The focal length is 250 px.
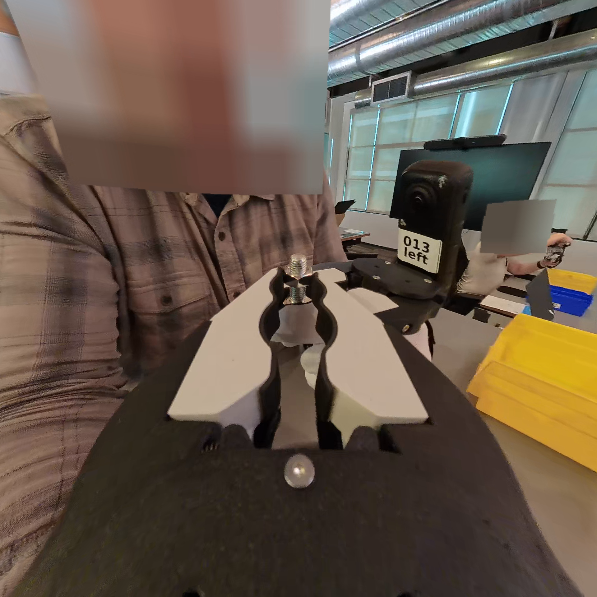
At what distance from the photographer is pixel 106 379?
0.846 ft

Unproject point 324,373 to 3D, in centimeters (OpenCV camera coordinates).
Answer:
(0.8, 2.2, 7.5)

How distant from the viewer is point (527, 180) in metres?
2.765

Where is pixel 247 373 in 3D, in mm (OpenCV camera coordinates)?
(-15, 22, 74)

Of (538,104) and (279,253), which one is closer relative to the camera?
(279,253)

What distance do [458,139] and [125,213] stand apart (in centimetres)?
394.5

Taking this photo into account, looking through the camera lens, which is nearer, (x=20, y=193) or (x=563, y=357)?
(x=20, y=193)

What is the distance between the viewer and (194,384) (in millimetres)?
71

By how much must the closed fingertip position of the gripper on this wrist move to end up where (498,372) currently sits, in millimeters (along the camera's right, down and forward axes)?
(280, 119, 198)

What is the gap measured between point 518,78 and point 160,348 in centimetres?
532.4

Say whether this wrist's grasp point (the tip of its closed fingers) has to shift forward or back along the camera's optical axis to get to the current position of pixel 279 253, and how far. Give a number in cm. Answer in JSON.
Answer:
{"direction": "forward", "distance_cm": 25.9}

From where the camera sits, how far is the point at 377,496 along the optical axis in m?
0.046

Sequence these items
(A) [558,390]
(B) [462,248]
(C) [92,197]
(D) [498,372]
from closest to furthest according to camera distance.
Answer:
(C) [92,197] < (A) [558,390] < (D) [498,372] < (B) [462,248]

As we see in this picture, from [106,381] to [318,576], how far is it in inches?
11.63

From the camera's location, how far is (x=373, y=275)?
7.67 inches

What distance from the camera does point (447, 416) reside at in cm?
6.4

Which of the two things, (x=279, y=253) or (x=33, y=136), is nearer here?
(x=33, y=136)

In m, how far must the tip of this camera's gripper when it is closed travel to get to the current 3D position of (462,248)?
2.144

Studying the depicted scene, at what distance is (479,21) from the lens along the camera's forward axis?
227.0 cm

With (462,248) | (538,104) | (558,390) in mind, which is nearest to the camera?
(558,390)

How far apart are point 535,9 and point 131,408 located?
3.665m

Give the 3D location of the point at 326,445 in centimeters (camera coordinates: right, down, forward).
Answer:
(3.6, 19.2, 32.8)

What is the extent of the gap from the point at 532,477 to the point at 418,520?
0.416 metres

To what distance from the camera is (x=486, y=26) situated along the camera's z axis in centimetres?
227.7

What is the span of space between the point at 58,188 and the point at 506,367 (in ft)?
1.887

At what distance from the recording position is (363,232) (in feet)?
11.411

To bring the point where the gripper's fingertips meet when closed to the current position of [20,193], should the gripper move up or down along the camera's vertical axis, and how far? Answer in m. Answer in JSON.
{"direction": "up", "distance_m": 0.084}
